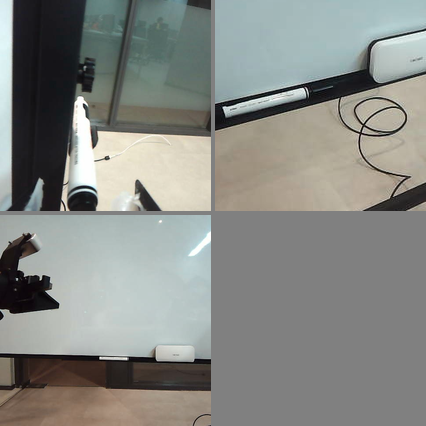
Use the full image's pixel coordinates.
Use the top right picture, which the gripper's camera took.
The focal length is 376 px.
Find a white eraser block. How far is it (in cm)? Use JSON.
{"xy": [408, 54], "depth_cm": 53.4}
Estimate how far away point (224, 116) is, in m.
0.450
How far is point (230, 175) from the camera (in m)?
1.288
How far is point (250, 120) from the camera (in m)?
0.465
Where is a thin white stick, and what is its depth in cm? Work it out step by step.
Location: (265, 101)
Opposite edges: (224, 112), (308, 92)
Apparent size = sqrt((308 - 224)^2 + (112 - 92)^2) = 86 px
Actual size: about 10.7 cm
Distance from the camera = focal length * actual size / apparent size = 376 * 10.7 / 86 = 46.8 cm
